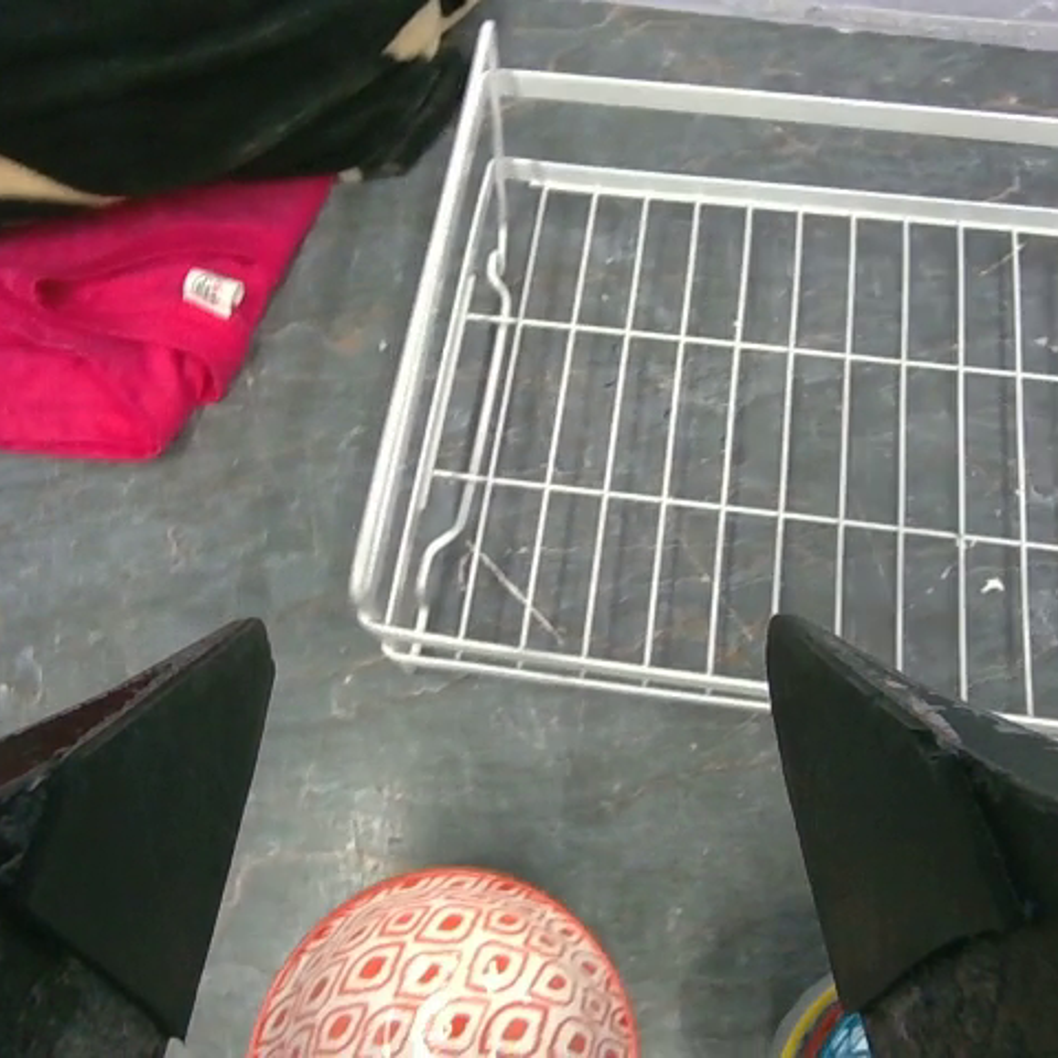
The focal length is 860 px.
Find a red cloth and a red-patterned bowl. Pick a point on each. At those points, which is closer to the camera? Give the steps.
Red cloth: at (80, 351), depth ~ 43.2 cm
Red-patterned bowl: at (448, 959), depth ~ 26.3 cm
Comparison: 26.3 < 43.2
Answer: red-patterned bowl
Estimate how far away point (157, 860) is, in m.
0.103
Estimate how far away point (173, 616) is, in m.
0.416
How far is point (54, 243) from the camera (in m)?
0.465
